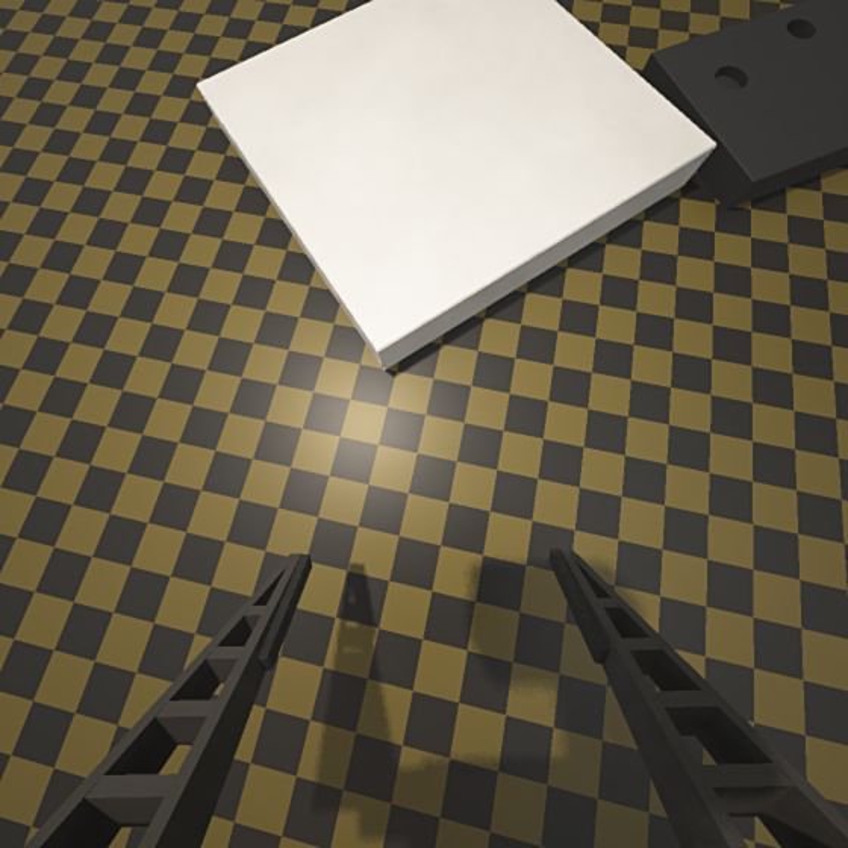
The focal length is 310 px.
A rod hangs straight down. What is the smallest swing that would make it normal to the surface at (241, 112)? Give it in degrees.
0°.

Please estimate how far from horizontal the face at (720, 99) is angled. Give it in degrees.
0°.

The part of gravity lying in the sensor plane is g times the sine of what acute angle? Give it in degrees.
12°.

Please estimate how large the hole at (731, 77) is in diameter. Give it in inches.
0.6 in.

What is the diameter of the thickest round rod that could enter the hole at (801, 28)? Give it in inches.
0.6 in.

